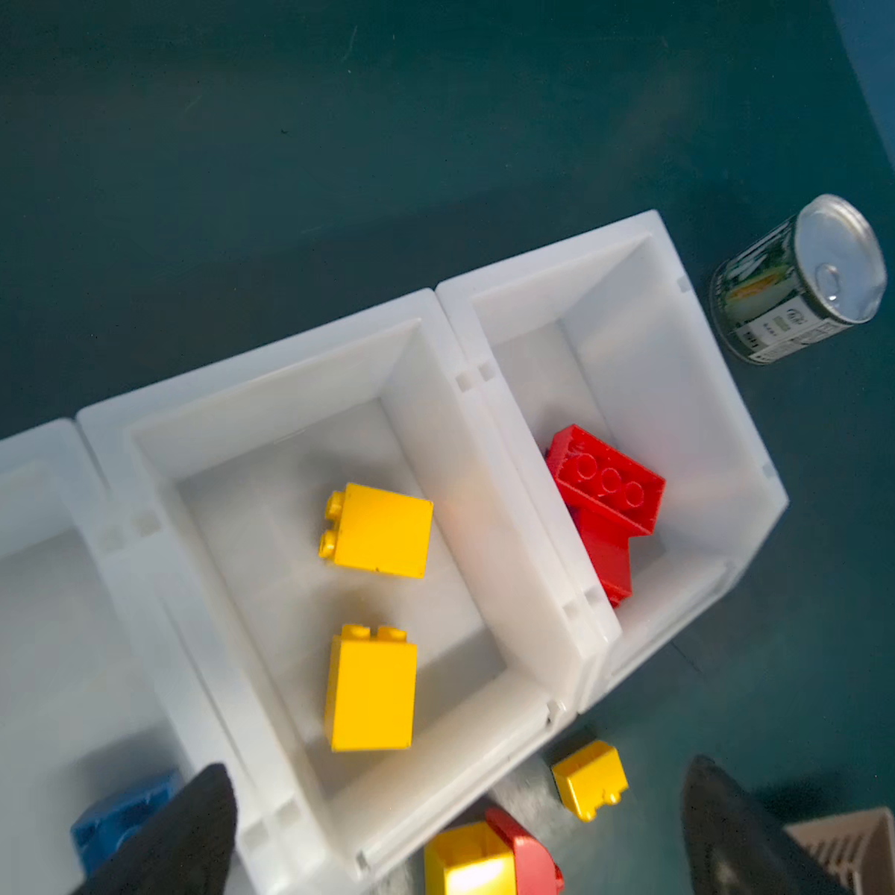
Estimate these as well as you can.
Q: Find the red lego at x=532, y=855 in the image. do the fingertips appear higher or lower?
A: Higher
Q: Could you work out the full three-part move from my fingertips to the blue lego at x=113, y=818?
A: Left 12.3 centimeters; down 9.5 centimeters; forward 5.1 centimeters
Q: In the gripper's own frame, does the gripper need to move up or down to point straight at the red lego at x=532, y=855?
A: Down
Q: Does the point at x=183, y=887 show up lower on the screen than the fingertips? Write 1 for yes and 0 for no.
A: 1
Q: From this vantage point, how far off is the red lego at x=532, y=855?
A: 21.8 centimeters
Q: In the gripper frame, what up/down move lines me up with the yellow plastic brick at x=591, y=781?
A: Down 14.7 centimeters
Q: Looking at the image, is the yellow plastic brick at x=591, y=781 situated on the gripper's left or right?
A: Right
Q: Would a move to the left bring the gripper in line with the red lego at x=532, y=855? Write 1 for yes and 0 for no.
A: 0
